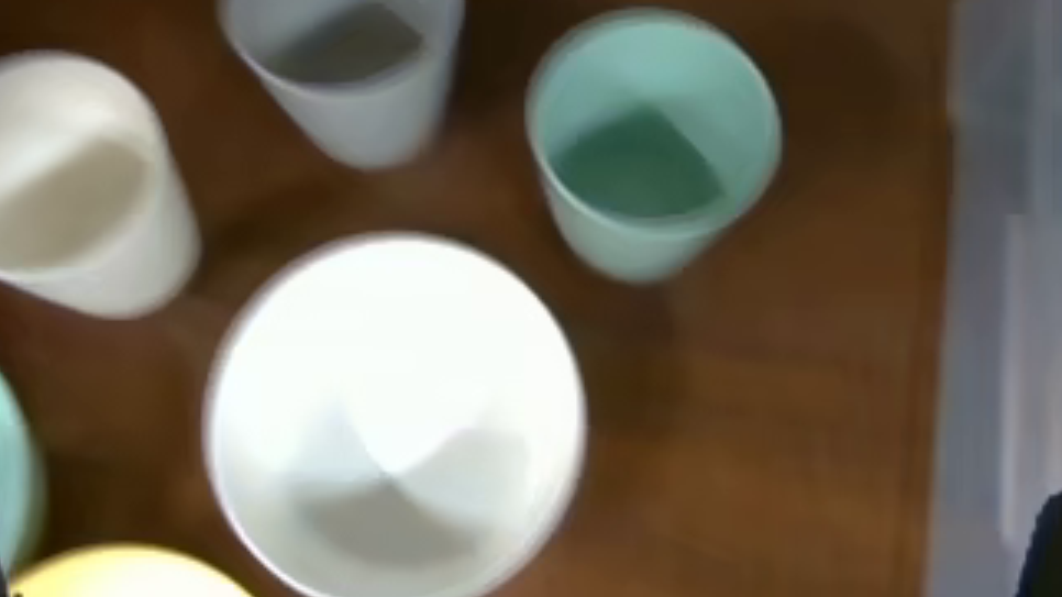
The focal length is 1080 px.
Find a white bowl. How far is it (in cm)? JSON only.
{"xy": [397, 387], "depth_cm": 39.0}
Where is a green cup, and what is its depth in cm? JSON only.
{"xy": [651, 120], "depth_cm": 40.9}
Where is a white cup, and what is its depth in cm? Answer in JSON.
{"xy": [44, 176], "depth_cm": 38.5}
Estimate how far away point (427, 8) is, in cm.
40.2
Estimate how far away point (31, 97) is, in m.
0.359
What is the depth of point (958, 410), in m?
0.393
